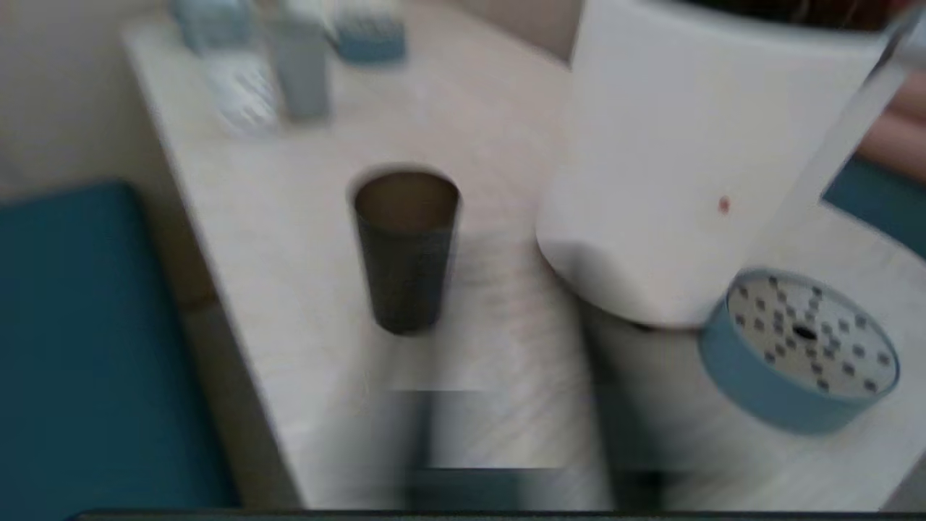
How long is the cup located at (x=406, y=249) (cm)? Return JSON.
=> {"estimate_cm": 12.9}
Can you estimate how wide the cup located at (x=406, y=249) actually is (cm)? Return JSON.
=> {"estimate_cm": 6.3}
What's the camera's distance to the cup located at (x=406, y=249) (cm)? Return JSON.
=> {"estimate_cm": 30.9}
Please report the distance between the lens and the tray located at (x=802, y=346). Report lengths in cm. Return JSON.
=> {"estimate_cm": 34.5}
